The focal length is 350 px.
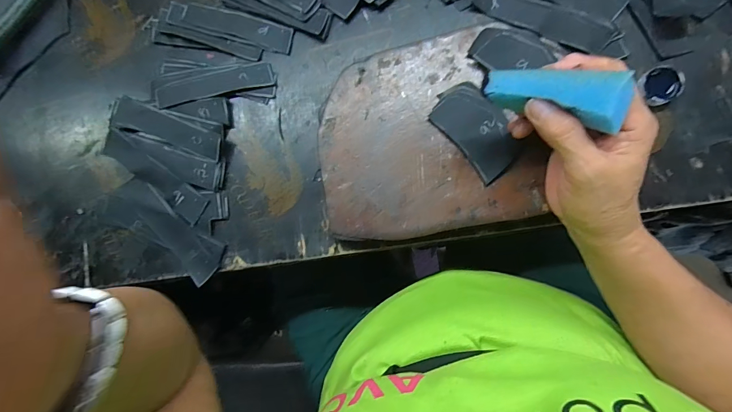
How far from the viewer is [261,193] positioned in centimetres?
35.2

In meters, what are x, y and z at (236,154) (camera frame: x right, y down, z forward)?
(-0.133, -0.052, 0.358)

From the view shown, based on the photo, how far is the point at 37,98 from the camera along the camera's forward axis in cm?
38.6

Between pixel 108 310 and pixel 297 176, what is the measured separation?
0.24 meters

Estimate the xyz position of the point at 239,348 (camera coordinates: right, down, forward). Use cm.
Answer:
(-40.3, 45.3, 111.2)

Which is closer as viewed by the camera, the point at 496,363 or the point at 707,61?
the point at 496,363

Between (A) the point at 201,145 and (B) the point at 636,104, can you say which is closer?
(B) the point at 636,104

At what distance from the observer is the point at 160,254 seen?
0.36 m

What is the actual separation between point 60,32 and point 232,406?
54.0 centimetres

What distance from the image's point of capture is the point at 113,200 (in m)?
0.37

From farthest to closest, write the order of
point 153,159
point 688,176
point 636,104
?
1. point 153,159
2. point 688,176
3. point 636,104

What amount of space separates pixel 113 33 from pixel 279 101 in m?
0.21

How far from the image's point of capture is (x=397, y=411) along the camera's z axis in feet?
0.69

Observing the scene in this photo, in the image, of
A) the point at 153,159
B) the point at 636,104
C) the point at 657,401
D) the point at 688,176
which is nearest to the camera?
the point at 657,401

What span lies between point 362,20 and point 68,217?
37.8 cm

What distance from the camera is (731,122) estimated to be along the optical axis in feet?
0.98

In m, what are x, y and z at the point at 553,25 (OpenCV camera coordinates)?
(0.171, -0.165, 0.320)

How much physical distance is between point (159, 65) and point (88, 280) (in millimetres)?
242

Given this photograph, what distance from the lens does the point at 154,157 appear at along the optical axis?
13.96 inches

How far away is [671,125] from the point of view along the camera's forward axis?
0.30 meters

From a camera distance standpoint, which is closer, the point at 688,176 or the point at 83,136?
the point at 688,176

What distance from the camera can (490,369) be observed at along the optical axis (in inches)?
9.16

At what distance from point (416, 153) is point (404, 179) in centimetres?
2.6
